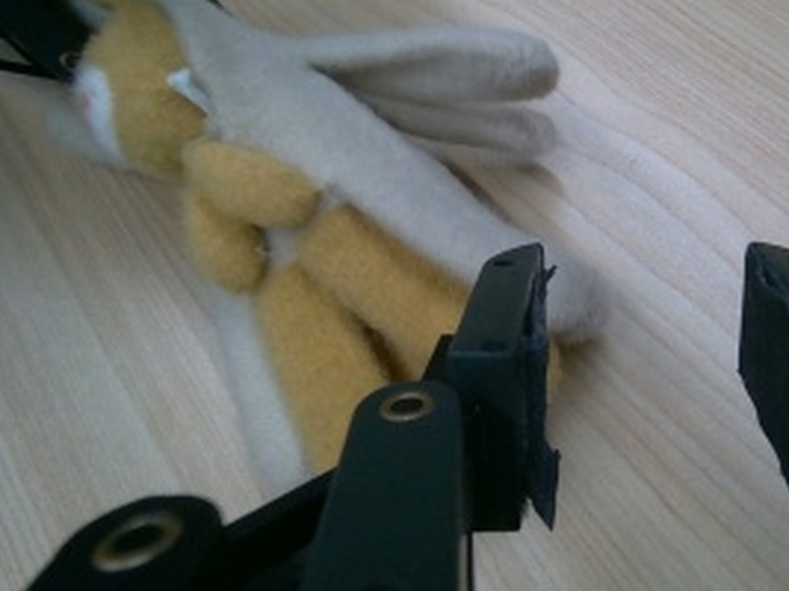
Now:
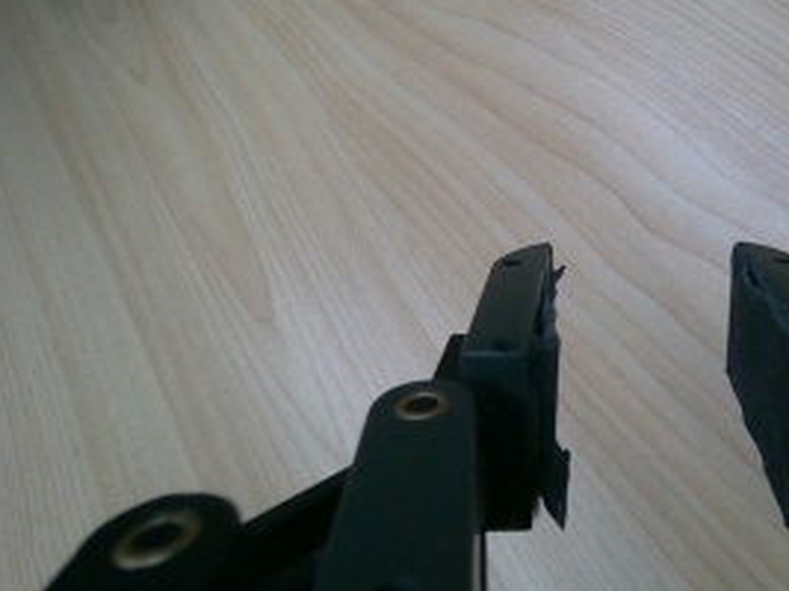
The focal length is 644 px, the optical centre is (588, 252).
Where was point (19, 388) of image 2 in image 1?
out of view
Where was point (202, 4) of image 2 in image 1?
out of view
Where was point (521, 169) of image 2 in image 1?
hidden
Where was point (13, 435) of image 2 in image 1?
out of view
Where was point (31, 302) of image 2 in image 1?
out of view
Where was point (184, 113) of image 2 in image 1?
hidden
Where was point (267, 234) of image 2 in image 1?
hidden
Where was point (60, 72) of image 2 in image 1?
out of view
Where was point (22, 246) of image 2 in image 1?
out of view
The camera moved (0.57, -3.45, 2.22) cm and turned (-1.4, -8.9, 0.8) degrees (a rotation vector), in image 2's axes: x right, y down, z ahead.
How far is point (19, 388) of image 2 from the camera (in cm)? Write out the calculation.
Same point in image 1: out of view, so can't triangulate
Depth ≈ 20.6 cm
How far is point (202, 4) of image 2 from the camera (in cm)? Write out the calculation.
Same point in image 1: out of view, so can't triangulate
Depth ≈ 27.2 cm
